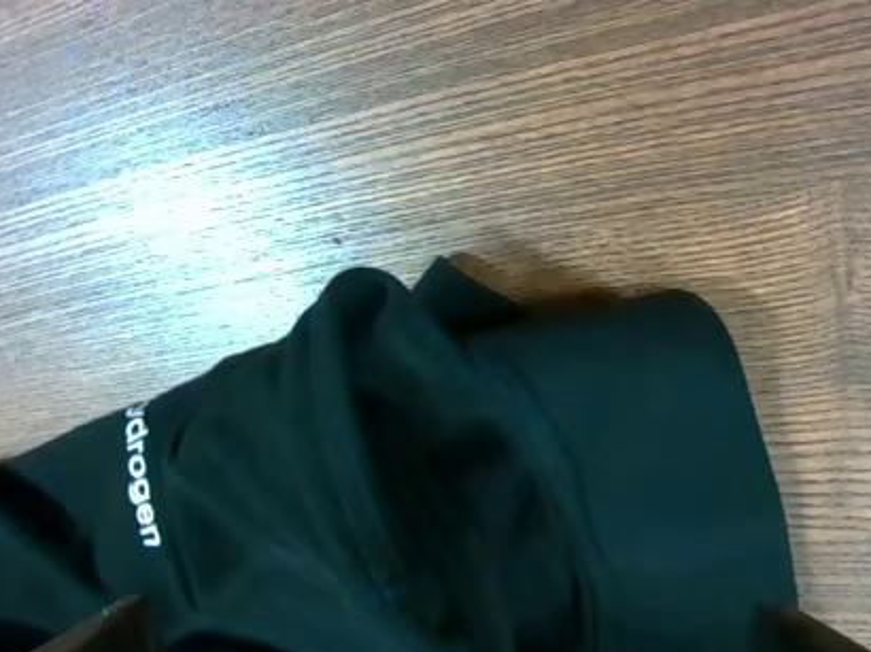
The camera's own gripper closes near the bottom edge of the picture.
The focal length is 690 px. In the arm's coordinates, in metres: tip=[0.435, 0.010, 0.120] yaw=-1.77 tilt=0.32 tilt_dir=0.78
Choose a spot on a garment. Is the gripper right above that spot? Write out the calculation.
Garment: at (434, 517)
Where the gripper would land: (569, 413)
Error right in the image ≈ -0.039 m
Error up in the image ≈ -0.035 m
Image right, in the arm's axes = (cos(yaw), sin(yaw)) = (cos(-1.77), sin(-1.77)) = (-0.198, -0.980)
Image up, in the arm's axes = (-sin(yaw), cos(yaw)) = (0.980, -0.198)
Move = error right · image right + error up · image up = -0.039 · (-0.198, -0.980) + (-0.035) · (0.980, -0.198) = (-0.027, 0.045) m
Goal = tip + move = (0.435, 0.010) + (-0.027, 0.045) = (0.408, 0.055) m
Distance to move = √((-0.027)² + 0.045²) = 0.052 m
Lined up (within 0.02 m)? 0.052 ≥ 0.02, so no
